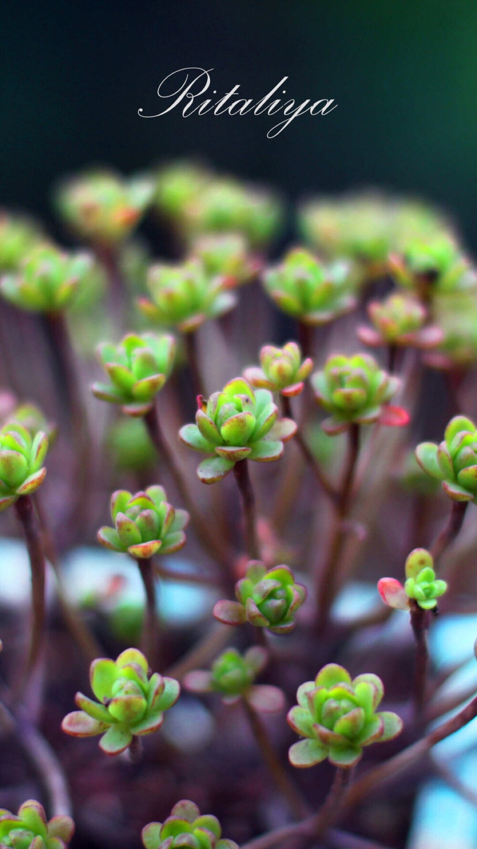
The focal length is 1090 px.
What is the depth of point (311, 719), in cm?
18.6
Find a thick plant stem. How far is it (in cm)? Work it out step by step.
Pixel: (337, 533)
Opposite edges: (320, 631), (357, 424)
Size in pixels = sqrt((357 - 320)^2 + (631 - 424)^2) = 210 px
True size: about 4.6 cm
Depth = focal length * true size / size in pixels = 1090 * 4.6 / 210 = 23.9 cm
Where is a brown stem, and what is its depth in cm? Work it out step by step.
Pixel: (36, 580)
Opposite edges: (21, 692), (28, 495)
Size in pixels = sqrt((28 - 21)^2 + (692 - 495)^2) = 197 px
True size: about 3.8 cm
Depth = focal length * true size / size in pixels = 1090 * 3.8 / 197 = 21.0 cm
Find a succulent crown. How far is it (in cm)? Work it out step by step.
Pixel: (121, 702)
Opposite edges: (73, 736), (161, 675)
Size in pixels = sqrt((161 - 73)^2 + (736 - 675)^2) = 107 px
True size: about 1.8 cm
Depth = focal length * true size / size in pixels = 1090 * 1.8 / 107 = 18.3 cm
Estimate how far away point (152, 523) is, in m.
0.195
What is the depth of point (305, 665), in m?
0.256
